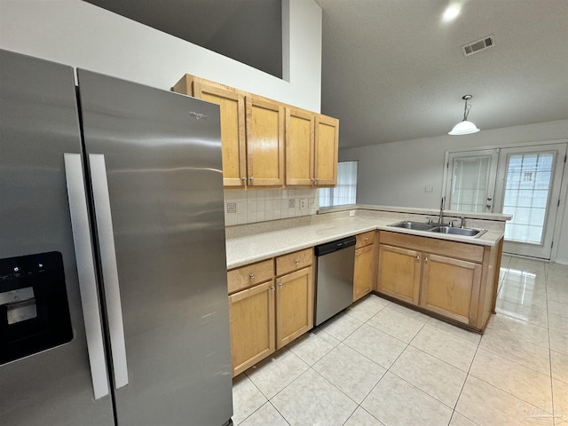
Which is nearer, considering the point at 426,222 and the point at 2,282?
the point at 2,282

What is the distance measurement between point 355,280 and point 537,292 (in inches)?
98.5

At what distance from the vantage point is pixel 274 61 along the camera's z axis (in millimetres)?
2801

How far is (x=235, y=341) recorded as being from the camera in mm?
1461

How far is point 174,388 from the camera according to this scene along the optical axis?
1008mm

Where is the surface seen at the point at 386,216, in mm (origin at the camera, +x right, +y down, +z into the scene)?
(1464, 44, 3133)

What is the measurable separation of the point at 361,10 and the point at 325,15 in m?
0.37

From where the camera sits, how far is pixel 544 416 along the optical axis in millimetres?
1296

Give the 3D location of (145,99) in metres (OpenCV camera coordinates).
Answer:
(-0.53, -0.44, 0.85)

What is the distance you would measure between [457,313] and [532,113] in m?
3.73

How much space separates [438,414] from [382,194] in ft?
17.0

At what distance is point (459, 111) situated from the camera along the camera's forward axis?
3.75 meters

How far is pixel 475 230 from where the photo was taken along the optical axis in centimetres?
241

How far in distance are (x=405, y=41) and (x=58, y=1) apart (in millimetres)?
2950

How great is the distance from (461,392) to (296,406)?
3.63ft

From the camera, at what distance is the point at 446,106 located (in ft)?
12.0

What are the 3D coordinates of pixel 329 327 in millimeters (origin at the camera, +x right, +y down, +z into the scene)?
(445, 1118, 2135)

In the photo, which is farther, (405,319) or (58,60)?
(405,319)

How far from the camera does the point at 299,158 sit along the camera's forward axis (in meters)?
2.07

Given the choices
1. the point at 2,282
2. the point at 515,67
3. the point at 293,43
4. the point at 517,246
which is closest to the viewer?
the point at 2,282

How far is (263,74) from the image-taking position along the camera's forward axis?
6.57 ft

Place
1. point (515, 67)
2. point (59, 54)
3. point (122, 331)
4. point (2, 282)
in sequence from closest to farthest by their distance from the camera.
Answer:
point (2, 282) < point (122, 331) < point (59, 54) < point (515, 67)

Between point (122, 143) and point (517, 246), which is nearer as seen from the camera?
point (122, 143)
